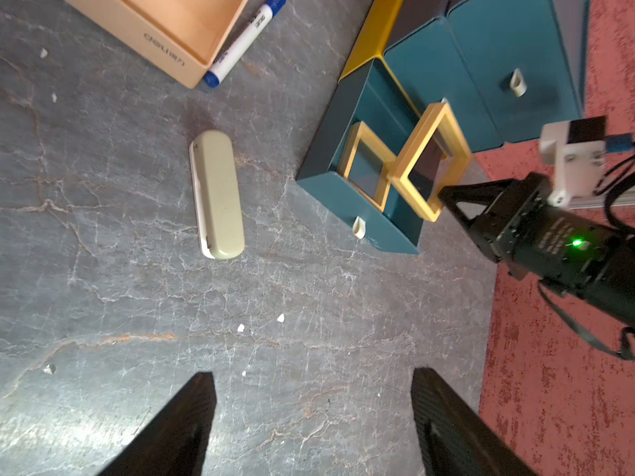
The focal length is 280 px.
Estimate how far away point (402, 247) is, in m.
0.384
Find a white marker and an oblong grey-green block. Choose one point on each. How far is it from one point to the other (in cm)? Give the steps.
White marker: at (247, 39), depth ≈ 28.9 cm
Oblong grey-green block: at (218, 195), depth ≈ 23.7 cm
Gap across the image ≈ 15.6 cm
Depth gap = 28.9 - 23.7 = 5.2 cm
Straight-line distance = √(gap across the image² + depth gap²) = √(15.6² + 5.2²) = 16.4 cm
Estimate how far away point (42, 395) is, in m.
0.194
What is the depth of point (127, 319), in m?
0.226
